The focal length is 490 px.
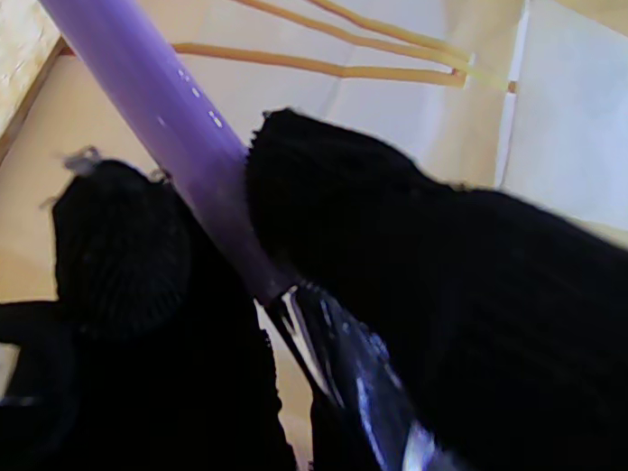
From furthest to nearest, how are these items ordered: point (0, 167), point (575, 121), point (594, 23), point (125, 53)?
point (594, 23), point (575, 121), point (0, 167), point (125, 53)

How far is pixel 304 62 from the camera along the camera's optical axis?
0.44m

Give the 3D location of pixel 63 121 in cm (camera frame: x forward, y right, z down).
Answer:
(42.7, -22.6, -10.3)

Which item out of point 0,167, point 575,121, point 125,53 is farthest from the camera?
point 575,121

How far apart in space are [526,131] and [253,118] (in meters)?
0.24

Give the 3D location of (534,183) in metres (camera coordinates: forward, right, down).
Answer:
(0.436, 0.186, -0.044)

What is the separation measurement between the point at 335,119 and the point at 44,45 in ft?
0.85

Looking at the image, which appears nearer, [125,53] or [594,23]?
[125,53]

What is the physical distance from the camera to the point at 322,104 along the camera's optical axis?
433 millimetres

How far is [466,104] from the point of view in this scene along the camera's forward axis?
17.65 inches

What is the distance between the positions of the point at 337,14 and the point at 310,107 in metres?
0.10

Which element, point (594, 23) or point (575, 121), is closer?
point (575, 121)

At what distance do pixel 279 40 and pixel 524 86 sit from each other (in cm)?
22.6

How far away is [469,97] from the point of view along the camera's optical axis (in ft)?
1.48

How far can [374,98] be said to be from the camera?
44.0 centimetres

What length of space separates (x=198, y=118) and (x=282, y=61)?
375 millimetres

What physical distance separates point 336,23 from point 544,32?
0.20 m

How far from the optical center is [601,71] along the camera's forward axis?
482mm

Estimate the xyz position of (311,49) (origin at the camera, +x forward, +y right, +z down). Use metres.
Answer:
(0.449, -0.003, -0.169)

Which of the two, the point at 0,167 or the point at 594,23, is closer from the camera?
the point at 0,167

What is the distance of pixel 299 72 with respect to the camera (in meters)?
0.44

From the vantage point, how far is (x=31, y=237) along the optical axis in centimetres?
39.9

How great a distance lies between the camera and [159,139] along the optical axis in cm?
9.4
